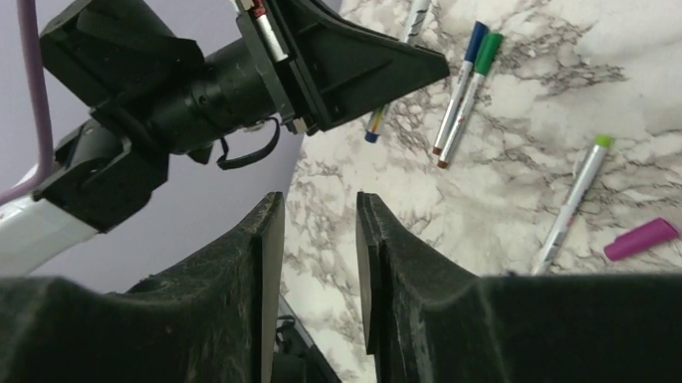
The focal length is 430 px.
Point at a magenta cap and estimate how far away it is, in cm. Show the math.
Location: (640, 240)
Edge pixels: (605, 252), (672, 225)
Size in pixels = sqrt((672 - 605)**2 + (252 - 225)**2) = 72 px
Actual size ~ 4.1 cm
Distance = focal length * actual size / size in pixels = 430 * 4.1 / 72 = 24.5 cm
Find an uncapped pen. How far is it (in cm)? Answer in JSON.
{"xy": [573, 203], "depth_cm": 30.4}
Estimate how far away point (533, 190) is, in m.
0.34
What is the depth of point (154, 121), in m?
0.29
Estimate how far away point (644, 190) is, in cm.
27.2
